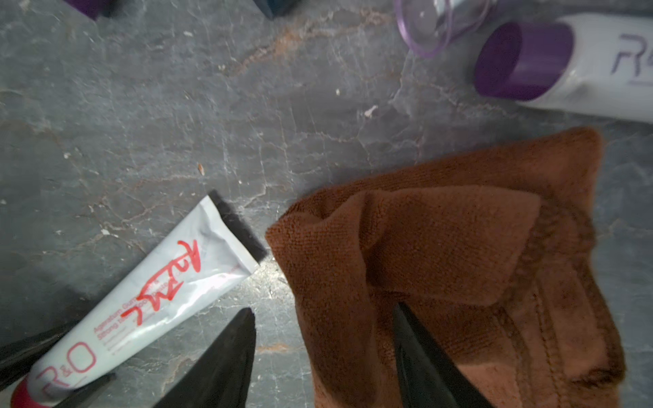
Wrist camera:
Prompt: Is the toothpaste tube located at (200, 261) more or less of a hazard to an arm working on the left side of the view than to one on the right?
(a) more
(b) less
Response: (a)

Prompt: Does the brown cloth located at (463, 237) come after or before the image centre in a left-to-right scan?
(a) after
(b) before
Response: (a)

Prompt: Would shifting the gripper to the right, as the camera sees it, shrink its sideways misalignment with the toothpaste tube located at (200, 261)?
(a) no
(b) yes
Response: (a)

